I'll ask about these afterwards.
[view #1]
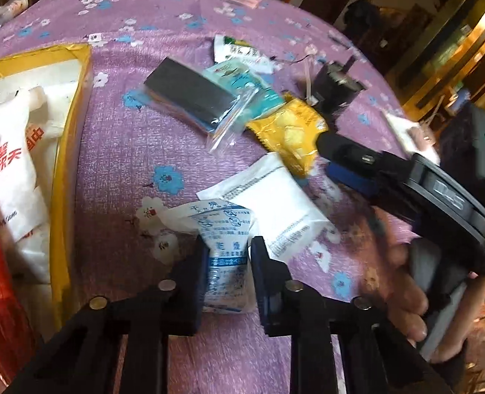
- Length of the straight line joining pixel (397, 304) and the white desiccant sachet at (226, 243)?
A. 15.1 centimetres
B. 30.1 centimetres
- A.
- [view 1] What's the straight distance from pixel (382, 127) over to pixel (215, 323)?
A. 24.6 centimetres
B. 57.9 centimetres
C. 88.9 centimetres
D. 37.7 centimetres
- D.
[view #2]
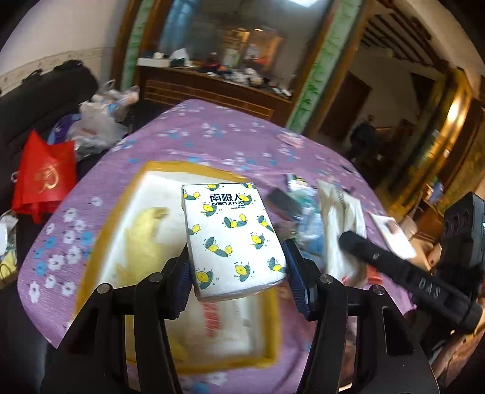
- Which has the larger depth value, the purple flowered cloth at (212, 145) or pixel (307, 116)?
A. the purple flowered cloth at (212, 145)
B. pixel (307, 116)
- B.
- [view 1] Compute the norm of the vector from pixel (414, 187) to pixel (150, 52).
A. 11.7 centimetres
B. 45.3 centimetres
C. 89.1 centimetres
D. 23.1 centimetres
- D.
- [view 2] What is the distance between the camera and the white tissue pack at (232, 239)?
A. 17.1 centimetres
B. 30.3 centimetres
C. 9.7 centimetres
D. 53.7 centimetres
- C.
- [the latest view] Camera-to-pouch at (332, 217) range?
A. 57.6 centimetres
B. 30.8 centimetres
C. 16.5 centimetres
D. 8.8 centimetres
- C.
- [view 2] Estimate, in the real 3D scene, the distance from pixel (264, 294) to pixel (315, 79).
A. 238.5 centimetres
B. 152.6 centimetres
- B.
